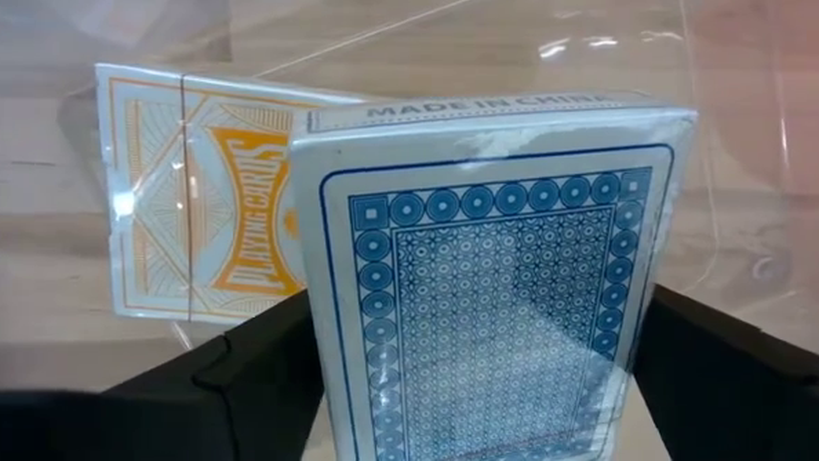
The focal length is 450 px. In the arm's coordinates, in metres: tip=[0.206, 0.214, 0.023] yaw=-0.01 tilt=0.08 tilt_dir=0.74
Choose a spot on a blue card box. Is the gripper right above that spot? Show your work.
Blue card box: at (488, 282)
Going straight down, the gripper lands at: (476, 294)
Gap right in the image ≈ -0.002 m
Gap up in the image ≈ 0.017 m
Image right, in the arm's axes = (cos(yaw), sin(yaw)) = (cos(-0.01), sin(-0.01)) = (1.000, -0.010)
Image up, in the arm's axes = (-sin(yaw), cos(yaw)) = (0.010, 1.000)
Move = gap right · image right + gap up · image up = -0.002 · (1.000, -0.010) + 0.017 · (0.010, 1.000) = (-0.002, 0.017) m
Target = tip + move = (0.206, 0.214) + (-0.002, 0.017) = (0.204, 0.231) m
Distance to move = √((-0.002)² + 0.017²) = 0.017 m
Lined up (within 0.02 m)? 0.017 < 0.02, so yes
